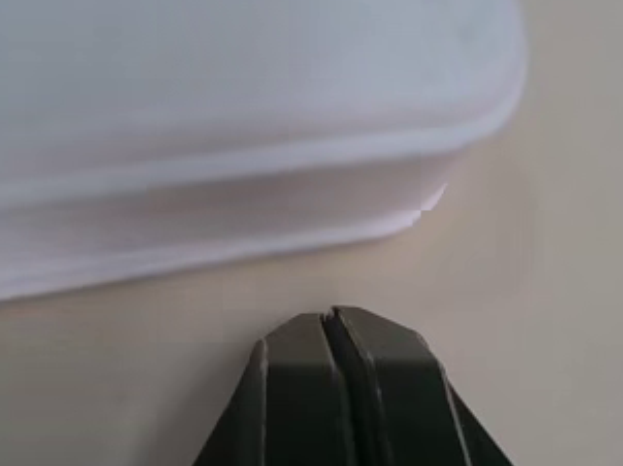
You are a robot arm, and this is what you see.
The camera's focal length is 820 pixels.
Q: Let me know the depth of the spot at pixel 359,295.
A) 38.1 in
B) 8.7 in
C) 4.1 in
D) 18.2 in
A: C)
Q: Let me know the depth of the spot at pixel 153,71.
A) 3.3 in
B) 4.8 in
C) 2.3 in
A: A)
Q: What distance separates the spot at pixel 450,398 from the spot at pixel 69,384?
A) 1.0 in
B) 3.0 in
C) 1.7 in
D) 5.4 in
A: C)
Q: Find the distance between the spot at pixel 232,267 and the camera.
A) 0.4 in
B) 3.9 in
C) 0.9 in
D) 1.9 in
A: B)
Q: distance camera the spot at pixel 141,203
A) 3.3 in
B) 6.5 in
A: A)
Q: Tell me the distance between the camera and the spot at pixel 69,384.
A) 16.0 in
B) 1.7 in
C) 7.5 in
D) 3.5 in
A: D)
